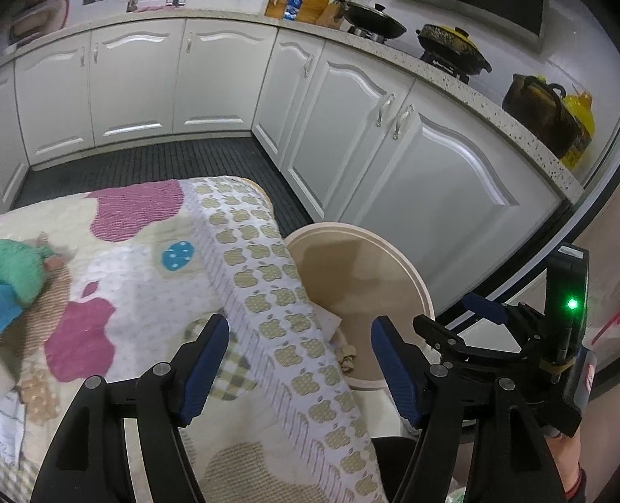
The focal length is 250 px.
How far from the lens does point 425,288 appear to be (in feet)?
1.299

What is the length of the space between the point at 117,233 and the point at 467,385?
0.950 ft

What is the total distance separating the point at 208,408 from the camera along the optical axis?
0.477 ft

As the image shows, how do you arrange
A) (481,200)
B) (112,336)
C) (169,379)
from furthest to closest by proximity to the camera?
(481,200) → (112,336) → (169,379)

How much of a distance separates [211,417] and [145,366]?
0.063 meters

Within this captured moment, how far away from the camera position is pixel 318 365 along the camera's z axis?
19.1 centimetres

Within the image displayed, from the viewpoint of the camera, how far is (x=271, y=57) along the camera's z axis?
1026mm

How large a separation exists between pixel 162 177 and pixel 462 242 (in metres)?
1.175

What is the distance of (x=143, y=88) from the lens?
2.763 feet

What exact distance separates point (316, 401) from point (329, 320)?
0.349 meters

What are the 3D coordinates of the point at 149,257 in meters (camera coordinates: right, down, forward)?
(-0.148, 0.005, 0.202)

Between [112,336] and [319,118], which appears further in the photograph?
[319,118]

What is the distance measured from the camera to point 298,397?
0.558 feet

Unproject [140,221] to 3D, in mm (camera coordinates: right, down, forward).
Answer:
(-174, -32, 219)

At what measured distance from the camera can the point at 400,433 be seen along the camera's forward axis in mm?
634

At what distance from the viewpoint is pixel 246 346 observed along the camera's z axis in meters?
0.185

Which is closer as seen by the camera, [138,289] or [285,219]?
[138,289]

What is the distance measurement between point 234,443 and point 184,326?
0.099 meters

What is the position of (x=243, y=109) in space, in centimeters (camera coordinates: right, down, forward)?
(-36.7, -81.0, 124.4)

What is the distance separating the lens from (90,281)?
0.539 ft

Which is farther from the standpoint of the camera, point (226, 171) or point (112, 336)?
point (226, 171)

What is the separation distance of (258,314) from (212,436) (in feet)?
0.354

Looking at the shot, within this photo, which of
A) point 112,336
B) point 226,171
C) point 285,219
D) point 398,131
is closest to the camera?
point 112,336
